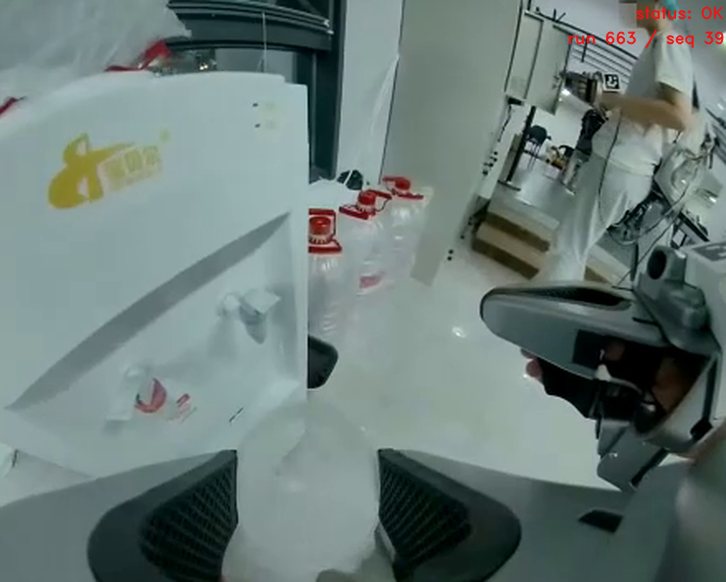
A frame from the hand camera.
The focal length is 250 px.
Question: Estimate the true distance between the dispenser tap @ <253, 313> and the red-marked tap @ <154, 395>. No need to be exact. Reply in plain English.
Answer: Going straight from the dispenser tap @ <253, 313> to the red-marked tap @ <154, 395> covers 99 mm.

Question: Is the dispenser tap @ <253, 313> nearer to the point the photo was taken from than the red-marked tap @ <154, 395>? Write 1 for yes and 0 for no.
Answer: 0

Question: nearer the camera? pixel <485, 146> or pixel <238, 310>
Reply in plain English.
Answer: Of pixel <485, 146> and pixel <238, 310>, nearest the camera position is pixel <238, 310>.

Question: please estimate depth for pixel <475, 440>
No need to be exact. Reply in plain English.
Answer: The range from the camera to pixel <475, 440> is 783 mm.

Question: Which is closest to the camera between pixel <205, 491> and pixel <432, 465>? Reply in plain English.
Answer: When pixel <205, 491> and pixel <432, 465> are compared by distance to the camera, the closer is pixel <205, 491>.

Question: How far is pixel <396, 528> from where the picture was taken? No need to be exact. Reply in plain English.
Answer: The image puts pixel <396, 528> at a depth of 67 mm.

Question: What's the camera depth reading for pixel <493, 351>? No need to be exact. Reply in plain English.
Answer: From the lens, pixel <493, 351> is about 1108 mm away.

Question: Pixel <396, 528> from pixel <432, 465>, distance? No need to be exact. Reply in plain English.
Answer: The distance of pixel <396, 528> from pixel <432, 465> is about 29 mm.

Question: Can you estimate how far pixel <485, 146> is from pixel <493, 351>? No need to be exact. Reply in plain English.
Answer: The distance from pixel <493, 351> to pixel <485, 146> is 852 mm.

